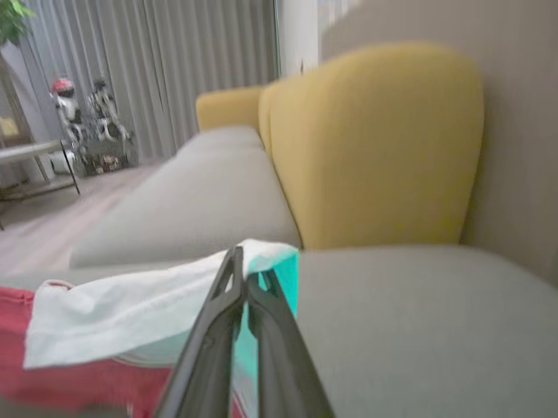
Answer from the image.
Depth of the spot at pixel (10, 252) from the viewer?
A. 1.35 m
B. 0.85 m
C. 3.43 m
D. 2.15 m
A
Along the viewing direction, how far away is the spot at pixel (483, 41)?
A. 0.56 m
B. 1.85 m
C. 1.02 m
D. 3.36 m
A
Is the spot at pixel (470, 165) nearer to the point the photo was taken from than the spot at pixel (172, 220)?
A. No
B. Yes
B
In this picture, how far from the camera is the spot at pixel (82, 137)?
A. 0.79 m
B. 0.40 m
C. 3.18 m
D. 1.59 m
C
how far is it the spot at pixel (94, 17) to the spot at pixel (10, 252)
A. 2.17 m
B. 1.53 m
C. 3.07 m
C
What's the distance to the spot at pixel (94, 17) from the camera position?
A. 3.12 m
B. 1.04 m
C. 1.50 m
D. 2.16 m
A
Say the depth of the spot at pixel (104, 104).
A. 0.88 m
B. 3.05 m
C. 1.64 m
B
